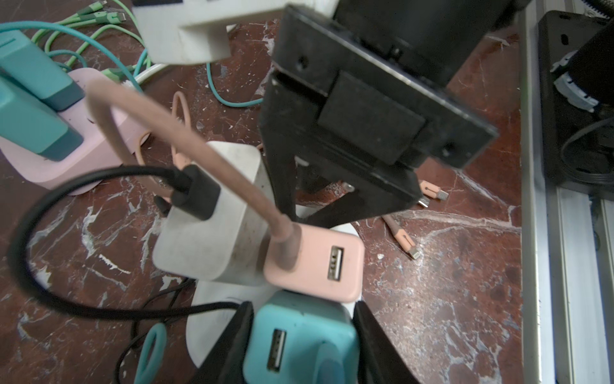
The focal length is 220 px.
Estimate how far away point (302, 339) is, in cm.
7.2
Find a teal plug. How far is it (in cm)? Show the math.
Location: (303, 339)
Edges: (250, 337), (358, 337)
Span in the image = 358 - 250 = 108 px
Real span: about 3.6 cm
Distance from the camera = focal length * real span / span in the image = 220 * 3.6 / 108 = 7.3 cm
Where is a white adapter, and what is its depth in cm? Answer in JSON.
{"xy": [214, 250], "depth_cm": 8.1}
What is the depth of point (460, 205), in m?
0.171
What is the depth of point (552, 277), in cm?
14.9
